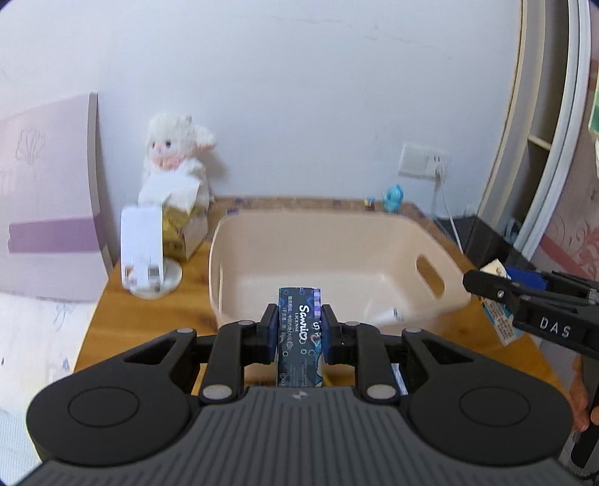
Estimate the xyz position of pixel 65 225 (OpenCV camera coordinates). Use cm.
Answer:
(-57.8, -4.5, 50.4)

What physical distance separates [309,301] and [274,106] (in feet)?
1.833

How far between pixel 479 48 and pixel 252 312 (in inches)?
35.36

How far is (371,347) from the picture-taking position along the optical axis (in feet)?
0.277

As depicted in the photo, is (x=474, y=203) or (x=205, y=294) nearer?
(x=205, y=294)

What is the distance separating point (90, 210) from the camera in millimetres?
510

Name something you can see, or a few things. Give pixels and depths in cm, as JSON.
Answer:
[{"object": "white phone stand", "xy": [144, 258], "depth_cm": 35.0}, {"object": "white plush lamb", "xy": [176, 150], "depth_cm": 48.7}, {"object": "beige plastic bin", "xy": [337, 262], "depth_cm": 44.8}, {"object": "dark blue cartoon-print box", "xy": [300, 351], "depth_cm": 11.9}]

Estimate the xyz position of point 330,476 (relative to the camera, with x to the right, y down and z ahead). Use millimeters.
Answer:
(5, 40, 36)

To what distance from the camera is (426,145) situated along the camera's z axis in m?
0.696

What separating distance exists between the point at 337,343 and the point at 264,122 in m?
0.595

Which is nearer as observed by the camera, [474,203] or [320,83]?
[320,83]

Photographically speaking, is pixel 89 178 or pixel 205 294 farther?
pixel 89 178

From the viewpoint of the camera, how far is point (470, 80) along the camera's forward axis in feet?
1.945

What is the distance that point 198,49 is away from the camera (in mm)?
464

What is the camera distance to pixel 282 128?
610 millimetres

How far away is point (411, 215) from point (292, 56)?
1.663 feet

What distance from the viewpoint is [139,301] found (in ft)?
1.195

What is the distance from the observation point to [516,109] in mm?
634
